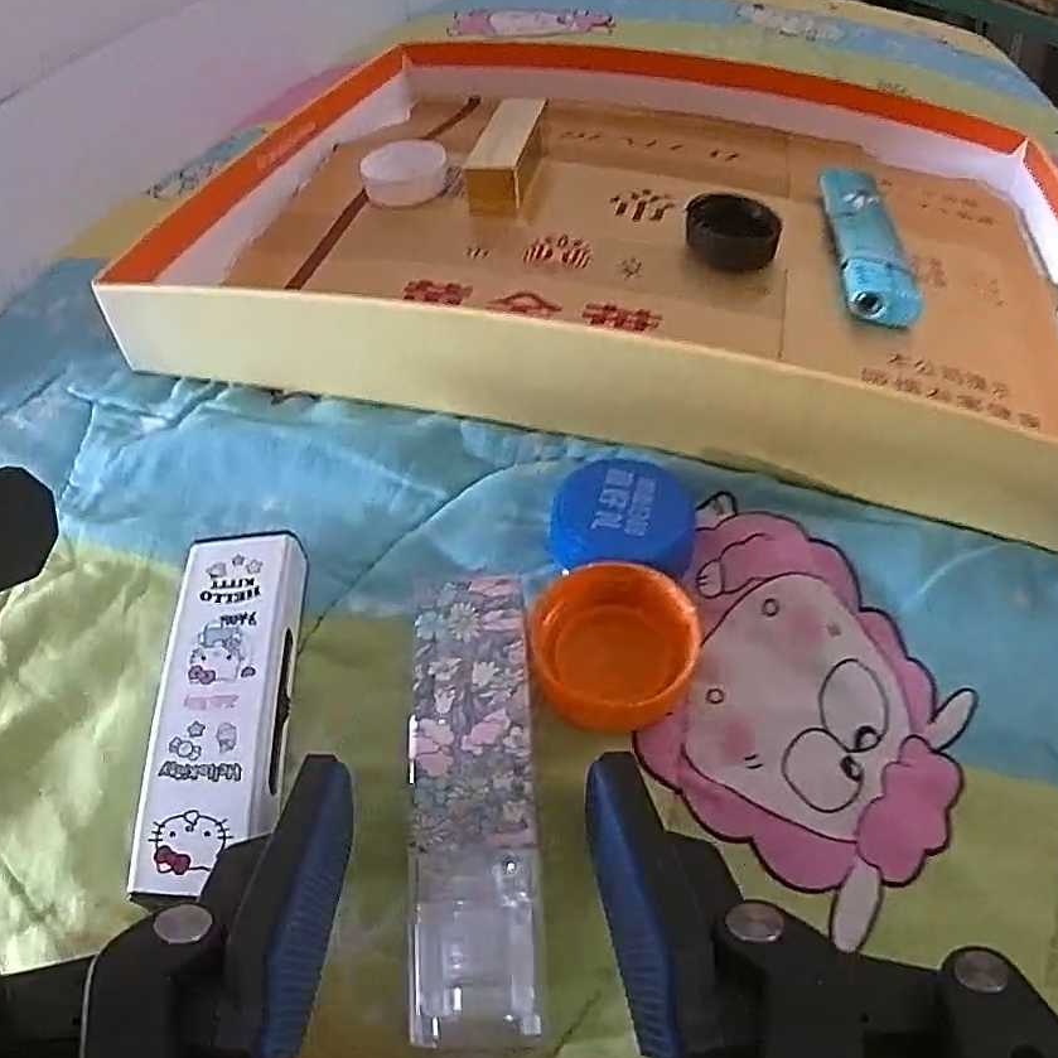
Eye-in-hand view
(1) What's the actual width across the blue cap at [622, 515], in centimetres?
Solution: 3.0cm
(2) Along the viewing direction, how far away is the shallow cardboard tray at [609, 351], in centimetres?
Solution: 15.5cm
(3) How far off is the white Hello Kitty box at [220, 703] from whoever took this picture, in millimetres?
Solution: 138mm
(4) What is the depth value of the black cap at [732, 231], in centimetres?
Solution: 21.8cm
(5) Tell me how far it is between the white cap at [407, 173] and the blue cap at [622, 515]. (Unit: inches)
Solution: 6.6in
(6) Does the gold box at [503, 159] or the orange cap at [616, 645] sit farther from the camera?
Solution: the gold box
